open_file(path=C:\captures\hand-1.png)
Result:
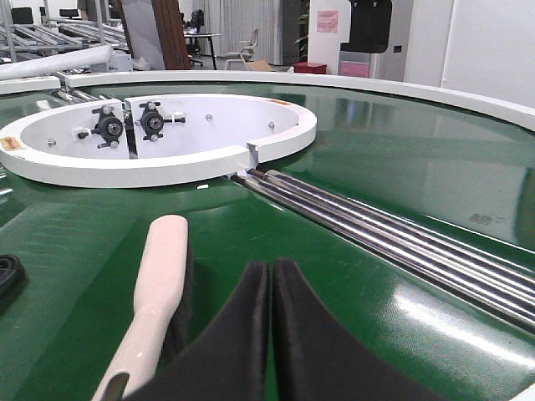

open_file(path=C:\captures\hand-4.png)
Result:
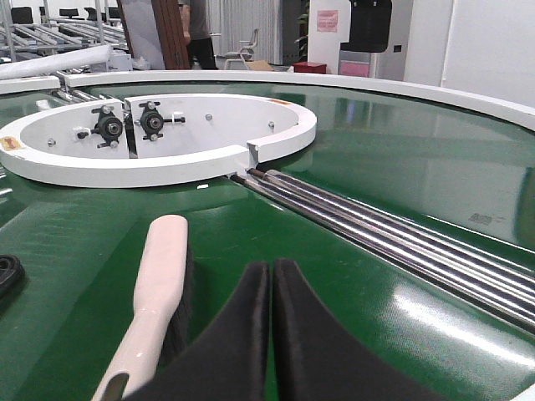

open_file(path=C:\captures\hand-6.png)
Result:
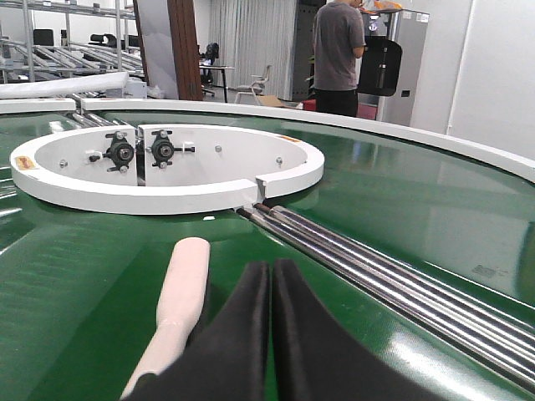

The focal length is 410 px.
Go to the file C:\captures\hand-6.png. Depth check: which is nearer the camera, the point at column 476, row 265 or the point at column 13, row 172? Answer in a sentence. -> It looks like the point at column 476, row 265 is nearer.
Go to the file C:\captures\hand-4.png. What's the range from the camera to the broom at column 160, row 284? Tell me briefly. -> Close to 31.5 cm.
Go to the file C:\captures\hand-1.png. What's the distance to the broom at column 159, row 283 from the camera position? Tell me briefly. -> Close to 31.7 cm.
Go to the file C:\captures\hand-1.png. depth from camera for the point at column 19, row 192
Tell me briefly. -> Approximately 61.5 cm.
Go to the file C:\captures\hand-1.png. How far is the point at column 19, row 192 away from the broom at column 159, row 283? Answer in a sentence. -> My estimate is 41.8 cm.
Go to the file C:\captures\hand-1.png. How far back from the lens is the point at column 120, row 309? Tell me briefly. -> Looks like 37.7 cm.
